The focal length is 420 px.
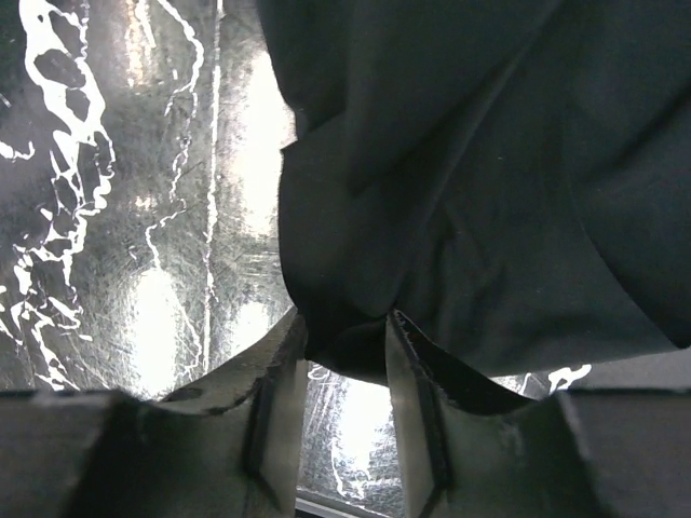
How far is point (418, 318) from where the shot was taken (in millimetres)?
146

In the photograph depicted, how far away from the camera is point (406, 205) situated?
12.7cm

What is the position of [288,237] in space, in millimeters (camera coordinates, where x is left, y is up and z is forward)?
(21, 9, 143)

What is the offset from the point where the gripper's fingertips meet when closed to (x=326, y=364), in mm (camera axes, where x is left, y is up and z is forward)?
(7, -18, 9)

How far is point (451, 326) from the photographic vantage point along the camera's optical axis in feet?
0.469

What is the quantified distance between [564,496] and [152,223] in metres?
0.154

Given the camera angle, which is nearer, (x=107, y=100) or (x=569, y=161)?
(x=569, y=161)

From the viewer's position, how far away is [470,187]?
0.398 feet

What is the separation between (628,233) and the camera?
11.6cm

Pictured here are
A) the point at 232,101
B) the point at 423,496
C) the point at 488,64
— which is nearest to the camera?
the point at 423,496

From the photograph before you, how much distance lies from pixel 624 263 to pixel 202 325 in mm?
152

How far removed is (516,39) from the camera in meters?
0.101

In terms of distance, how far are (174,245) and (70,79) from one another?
0.202 ft

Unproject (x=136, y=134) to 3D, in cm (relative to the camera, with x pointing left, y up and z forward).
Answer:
(7.0, 4.2, 13.7)

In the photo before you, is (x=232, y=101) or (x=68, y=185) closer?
(x=232, y=101)

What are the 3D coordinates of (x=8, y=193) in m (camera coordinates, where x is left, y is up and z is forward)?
(0.131, 0.027, 0.160)

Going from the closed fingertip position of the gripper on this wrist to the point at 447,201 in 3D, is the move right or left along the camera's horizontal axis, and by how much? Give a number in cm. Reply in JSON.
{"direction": "right", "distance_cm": 3.1}

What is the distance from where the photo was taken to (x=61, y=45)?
0.418ft

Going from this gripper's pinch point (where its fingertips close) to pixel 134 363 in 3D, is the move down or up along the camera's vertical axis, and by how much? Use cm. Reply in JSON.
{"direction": "down", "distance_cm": 2.7}

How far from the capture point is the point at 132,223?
15.5cm

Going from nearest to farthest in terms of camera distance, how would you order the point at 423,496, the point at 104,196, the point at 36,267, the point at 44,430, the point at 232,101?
the point at 44,430 → the point at 423,496 → the point at 232,101 → the point at 104,196 → the point at 36,267

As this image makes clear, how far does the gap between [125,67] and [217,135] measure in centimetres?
3.3

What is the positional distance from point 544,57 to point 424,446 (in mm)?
94

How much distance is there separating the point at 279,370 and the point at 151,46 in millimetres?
101

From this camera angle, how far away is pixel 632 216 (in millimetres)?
114

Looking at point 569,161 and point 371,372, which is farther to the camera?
point 371,372

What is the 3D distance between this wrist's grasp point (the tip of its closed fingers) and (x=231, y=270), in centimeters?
4.6
